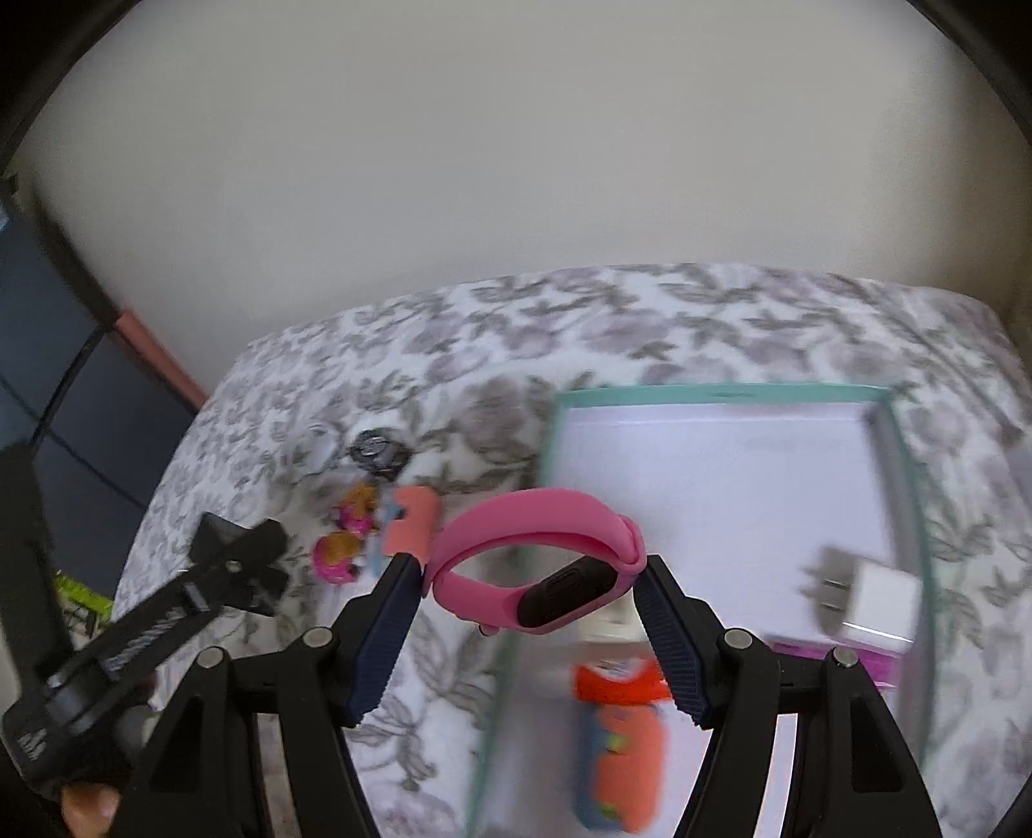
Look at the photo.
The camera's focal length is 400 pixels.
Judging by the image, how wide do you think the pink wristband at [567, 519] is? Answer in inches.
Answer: 2.3 inches
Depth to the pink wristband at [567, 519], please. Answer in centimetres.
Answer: 9.4 centimetres
